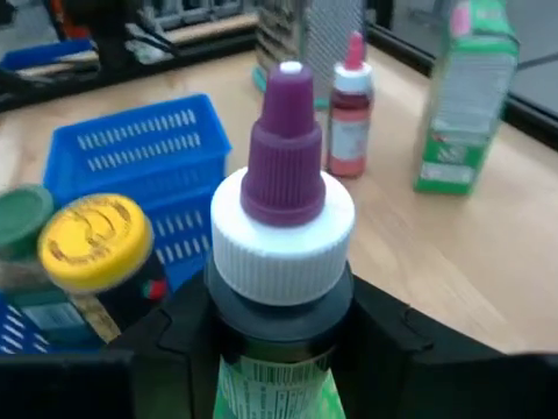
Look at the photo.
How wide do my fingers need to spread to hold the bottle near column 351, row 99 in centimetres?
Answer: 3.2 cm
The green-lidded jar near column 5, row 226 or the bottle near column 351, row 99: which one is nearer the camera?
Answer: the green-lidded jar
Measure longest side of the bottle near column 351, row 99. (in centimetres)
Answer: 11.6 cm
